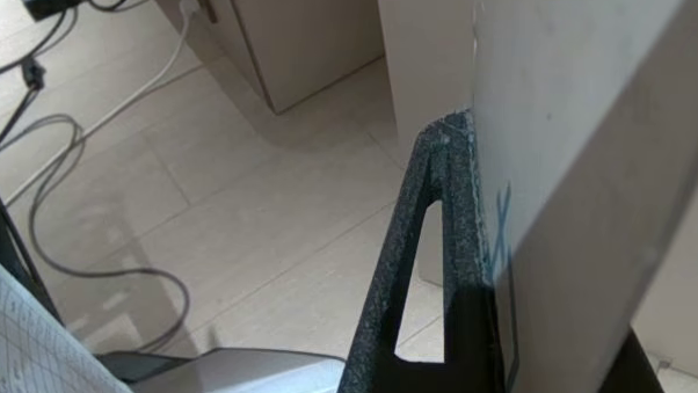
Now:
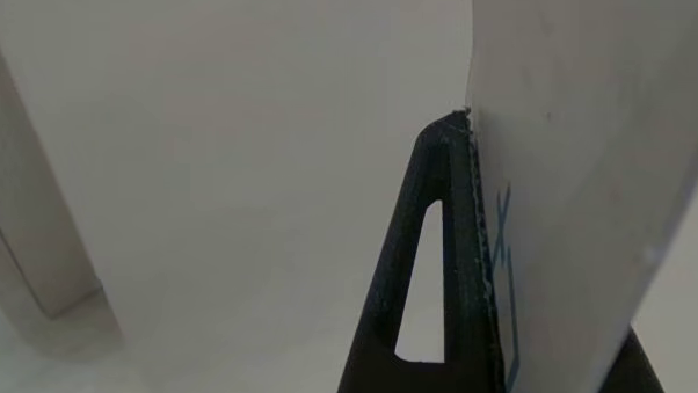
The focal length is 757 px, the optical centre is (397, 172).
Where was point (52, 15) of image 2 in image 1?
out of view
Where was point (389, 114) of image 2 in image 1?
out of view
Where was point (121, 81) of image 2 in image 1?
out of view
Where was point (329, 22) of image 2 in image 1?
out of view
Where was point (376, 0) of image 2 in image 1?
out of view
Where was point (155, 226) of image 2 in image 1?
out of view
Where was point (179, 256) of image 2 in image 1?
out of view
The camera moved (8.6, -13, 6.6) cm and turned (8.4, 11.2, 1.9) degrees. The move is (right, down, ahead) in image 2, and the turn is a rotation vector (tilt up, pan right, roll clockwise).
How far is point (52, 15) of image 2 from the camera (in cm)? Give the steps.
Match in image 1: out of view, so can't triangulate
Depth ≈ 37.1 cm
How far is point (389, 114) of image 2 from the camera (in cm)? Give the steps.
Match in image 1: out of view, so can't triangulate
Depth ≈ 35.0 cm
